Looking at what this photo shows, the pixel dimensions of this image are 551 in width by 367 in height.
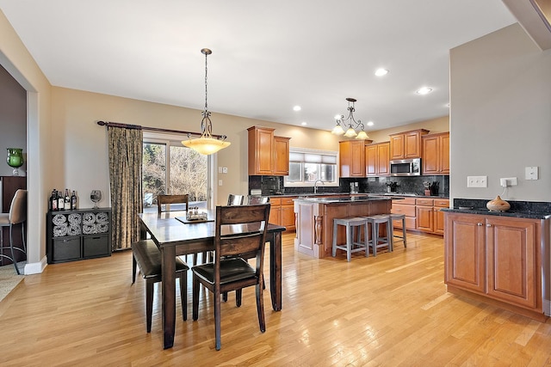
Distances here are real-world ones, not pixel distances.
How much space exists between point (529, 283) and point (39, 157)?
17.9ft

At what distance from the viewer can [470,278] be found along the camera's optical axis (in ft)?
8.49

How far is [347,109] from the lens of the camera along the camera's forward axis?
18.0 feet

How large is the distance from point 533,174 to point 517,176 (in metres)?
0.11

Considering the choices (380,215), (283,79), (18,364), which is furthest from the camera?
(380,215)

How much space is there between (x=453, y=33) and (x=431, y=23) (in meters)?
0.36

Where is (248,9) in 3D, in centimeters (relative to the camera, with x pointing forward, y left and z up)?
(230, 23, 151)

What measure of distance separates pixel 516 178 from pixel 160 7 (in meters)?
3.54

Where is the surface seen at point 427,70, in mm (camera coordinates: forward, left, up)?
(3564, -2032, 1508)

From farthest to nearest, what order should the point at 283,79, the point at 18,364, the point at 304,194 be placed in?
the point at 304,194, the point at 283,79, the point at 18,364

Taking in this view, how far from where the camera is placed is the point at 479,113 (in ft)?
8.93

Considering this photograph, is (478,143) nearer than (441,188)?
Yes

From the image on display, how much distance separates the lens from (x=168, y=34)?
2.69m

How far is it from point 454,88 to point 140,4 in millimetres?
3189

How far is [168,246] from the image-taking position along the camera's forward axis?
6.00ft

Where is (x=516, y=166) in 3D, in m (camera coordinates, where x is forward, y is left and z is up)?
(2.48, -2.24, 0.16)

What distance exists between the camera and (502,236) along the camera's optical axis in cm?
237

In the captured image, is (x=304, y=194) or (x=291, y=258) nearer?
(x=291, y=258)

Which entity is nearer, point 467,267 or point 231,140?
point 467,267

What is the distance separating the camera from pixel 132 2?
7.23ft

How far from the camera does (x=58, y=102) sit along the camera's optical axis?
4.14 metres

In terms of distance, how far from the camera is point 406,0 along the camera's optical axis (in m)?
2.18

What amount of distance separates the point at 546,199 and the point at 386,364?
6.67 ft
